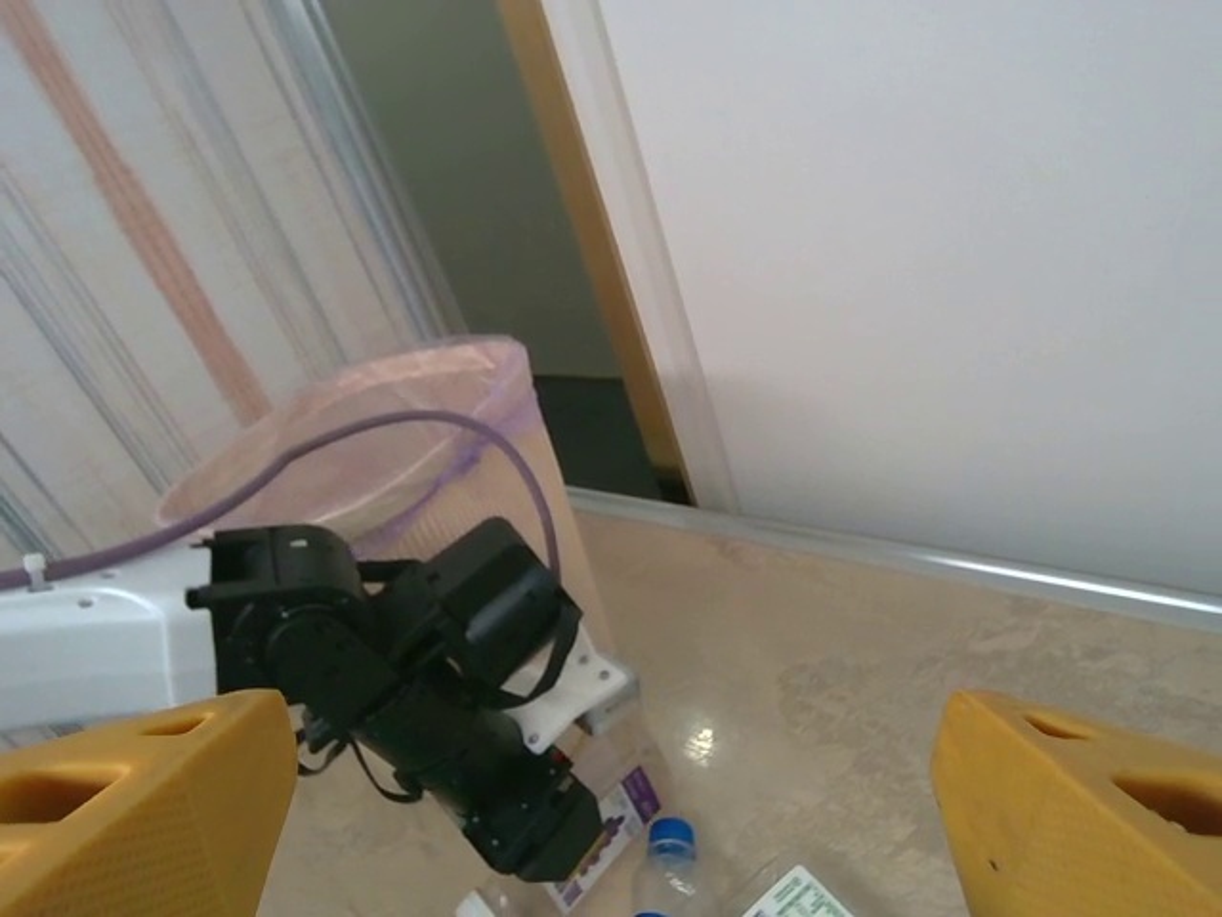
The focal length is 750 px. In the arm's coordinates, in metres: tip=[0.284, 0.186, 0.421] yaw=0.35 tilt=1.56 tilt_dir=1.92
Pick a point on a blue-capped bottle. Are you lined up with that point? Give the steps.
Blue-capped bottle: pixel (673, 879)
Going straight down, the gripper lands: below the image
Error right in the image ≈ -0.075 m
Error up in the image ≈ 0.220 m
Image right, in the arm's axes = (cos(yaw), sin(yaw)) = (cos(0.35), sin(0.35)) = (0.939, 0.343)
Image up, in the arm's axes = (-sin(yaw), cos(yaw)) = (-0.343, 0.939)
Move = error right · image right + error up · image up = -0.075 · (0.939, 0.343) + 0.220 · (-0.343, 0.939) = (-0.146, 0.181) m
Goal = tip + move = (0.284, 0.186) + (-0.146, 0.181) = (0.138, 0.367) m
Distance to move = √((-0.146)² + 0.181²) = 0.233 m
Lined up (within 0.02 m)? 0.233 ≥ 0.02, so no
